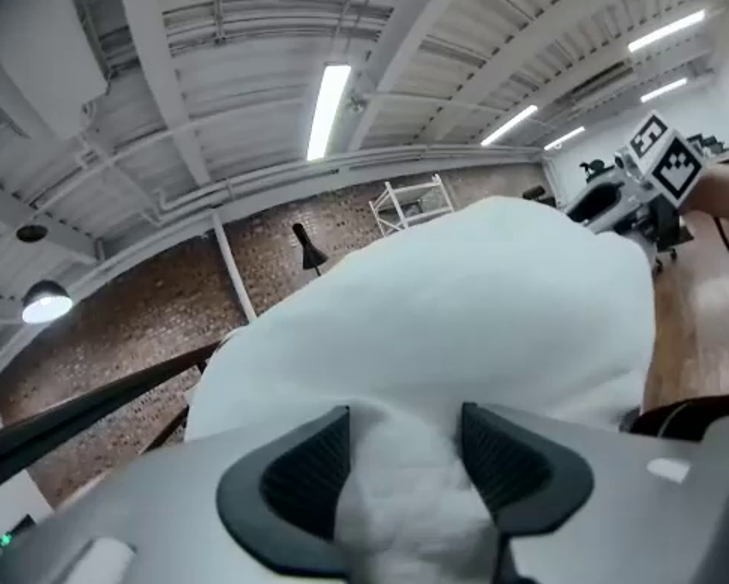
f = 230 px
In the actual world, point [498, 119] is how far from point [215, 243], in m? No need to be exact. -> 5.19 m
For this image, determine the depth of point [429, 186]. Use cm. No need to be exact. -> 313 cm
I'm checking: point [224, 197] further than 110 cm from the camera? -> yep
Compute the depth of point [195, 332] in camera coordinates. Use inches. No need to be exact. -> 101 in
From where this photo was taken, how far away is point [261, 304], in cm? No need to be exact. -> 284 cm
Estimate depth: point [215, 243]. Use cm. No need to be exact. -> 273 cm
